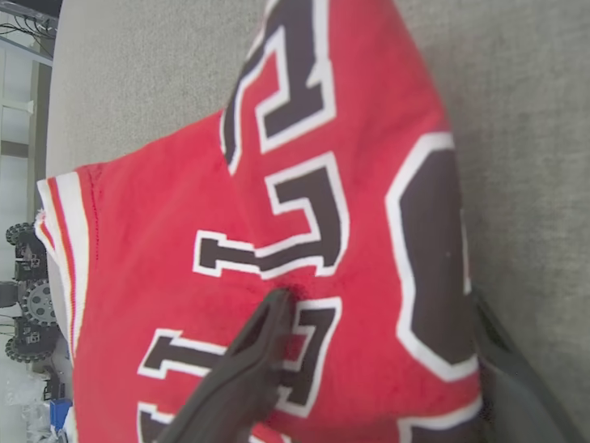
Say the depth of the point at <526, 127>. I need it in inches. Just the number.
2.7
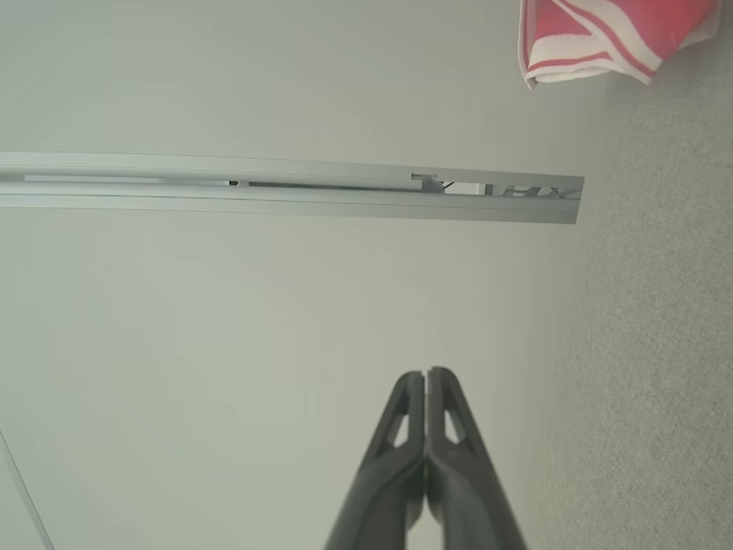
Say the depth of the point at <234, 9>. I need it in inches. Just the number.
24.7
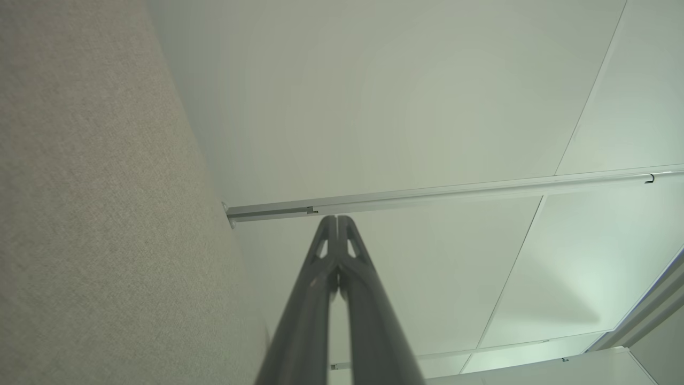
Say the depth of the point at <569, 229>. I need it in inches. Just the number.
27.6
